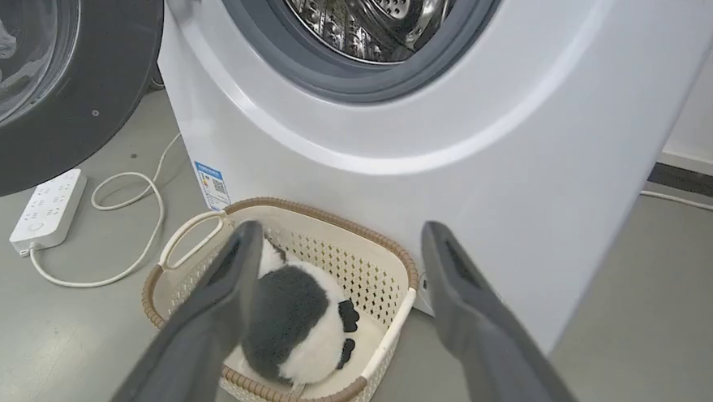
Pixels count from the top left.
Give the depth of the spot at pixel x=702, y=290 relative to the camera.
618 mm
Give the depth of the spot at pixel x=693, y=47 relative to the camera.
251 mm
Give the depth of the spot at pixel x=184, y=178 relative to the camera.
888 mm
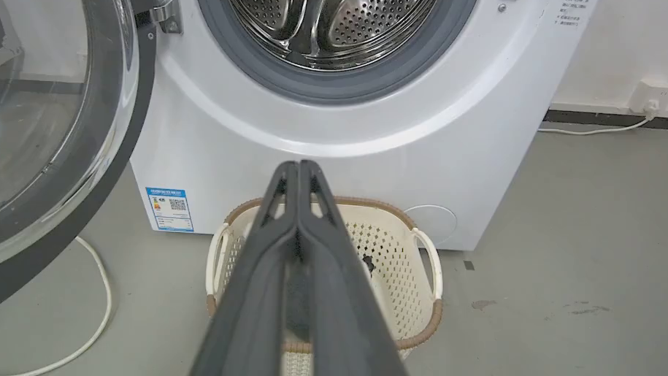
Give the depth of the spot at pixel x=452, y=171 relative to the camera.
558 mm
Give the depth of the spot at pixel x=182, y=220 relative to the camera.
632 mm
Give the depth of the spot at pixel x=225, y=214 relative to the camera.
621 mm
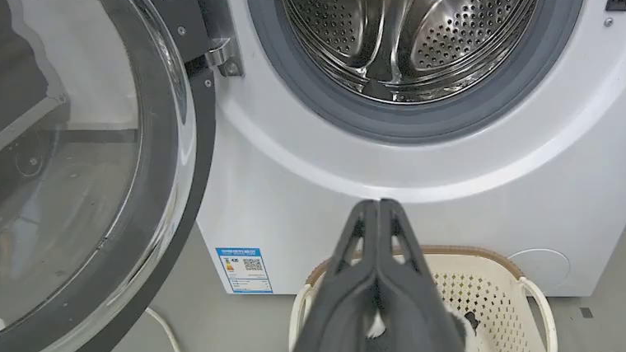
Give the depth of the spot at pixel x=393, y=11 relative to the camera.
746 mm
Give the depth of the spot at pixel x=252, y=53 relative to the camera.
462 mm
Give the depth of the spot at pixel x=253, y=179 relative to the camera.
542 mm
